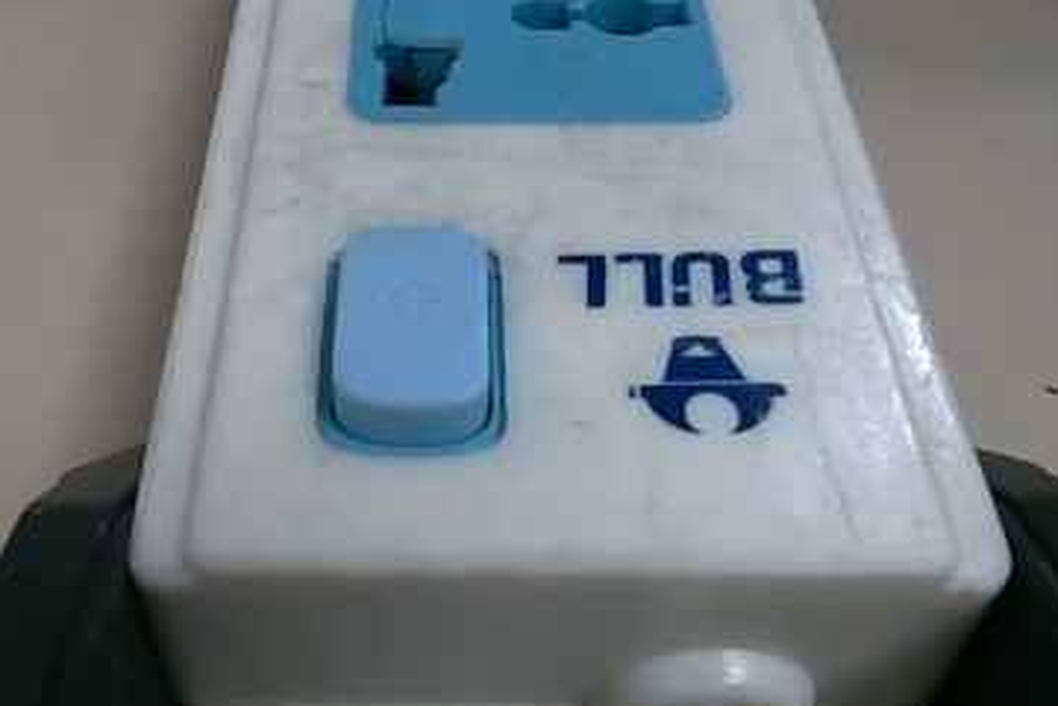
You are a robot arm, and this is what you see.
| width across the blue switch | 0.01 m |
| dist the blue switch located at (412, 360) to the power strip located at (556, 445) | 0.01 m |
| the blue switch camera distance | 0.08 m |
